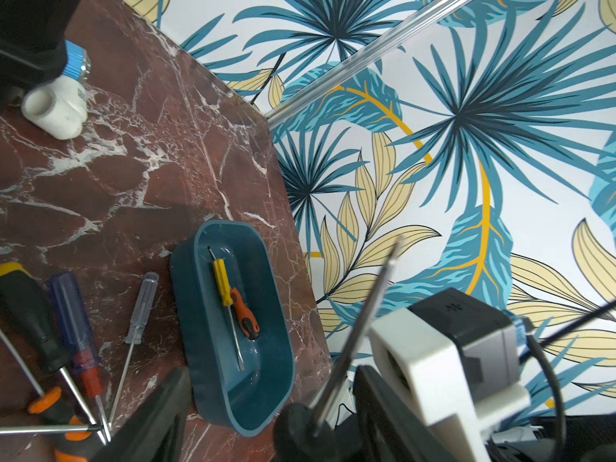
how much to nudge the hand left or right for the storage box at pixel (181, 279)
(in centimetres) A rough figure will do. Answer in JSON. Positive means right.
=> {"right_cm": -11}
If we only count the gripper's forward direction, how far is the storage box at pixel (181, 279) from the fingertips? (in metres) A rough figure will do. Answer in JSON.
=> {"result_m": 0.19}
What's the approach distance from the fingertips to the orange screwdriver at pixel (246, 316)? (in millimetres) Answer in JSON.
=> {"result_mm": 245}
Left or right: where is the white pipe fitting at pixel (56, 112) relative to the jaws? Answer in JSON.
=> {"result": "left"}
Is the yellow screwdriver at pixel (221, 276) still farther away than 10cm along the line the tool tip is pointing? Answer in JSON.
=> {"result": true}
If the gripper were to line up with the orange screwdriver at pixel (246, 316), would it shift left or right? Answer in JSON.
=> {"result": "left"}
